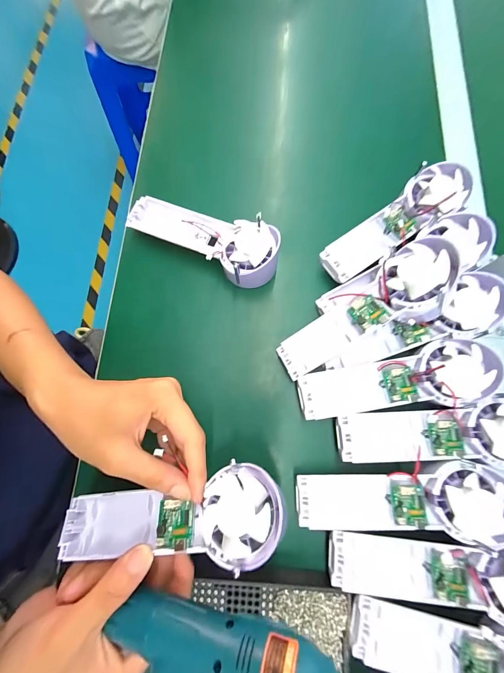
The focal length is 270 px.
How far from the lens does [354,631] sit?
217mm

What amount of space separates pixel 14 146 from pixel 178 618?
182.2 centimetres

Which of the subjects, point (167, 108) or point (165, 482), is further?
point (167, 108)

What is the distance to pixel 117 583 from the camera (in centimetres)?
18.2

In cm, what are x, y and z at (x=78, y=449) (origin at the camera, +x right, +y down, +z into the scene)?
(-12.4, 8.0, 19.7)

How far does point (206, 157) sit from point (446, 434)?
2.829 ft

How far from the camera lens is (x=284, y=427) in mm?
280

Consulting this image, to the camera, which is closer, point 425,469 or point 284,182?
point 425,469

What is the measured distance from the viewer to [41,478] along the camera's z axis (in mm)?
294

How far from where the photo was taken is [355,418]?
0.837 ft

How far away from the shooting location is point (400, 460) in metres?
0.24

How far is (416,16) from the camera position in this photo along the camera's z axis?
1.633 feet

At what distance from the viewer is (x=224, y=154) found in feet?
2.58

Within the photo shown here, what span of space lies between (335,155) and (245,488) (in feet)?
2.74

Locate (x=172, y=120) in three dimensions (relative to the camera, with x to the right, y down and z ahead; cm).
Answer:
(-20.5, -55.4, 70.7)

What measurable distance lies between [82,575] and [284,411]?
203 millimetres

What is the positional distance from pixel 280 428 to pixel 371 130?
76.3 cm

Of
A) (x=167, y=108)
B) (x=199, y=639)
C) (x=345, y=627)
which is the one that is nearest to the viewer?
(x=199, y=639)

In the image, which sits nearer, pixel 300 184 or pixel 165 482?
pixel 165 482

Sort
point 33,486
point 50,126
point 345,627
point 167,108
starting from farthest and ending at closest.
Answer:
point 50,126 > point 167,108 > point 33,486 > point 345,627

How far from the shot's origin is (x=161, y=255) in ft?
1.04

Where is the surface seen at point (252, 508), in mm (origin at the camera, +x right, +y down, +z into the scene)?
(0, 117, 187)

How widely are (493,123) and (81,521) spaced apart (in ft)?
4.37
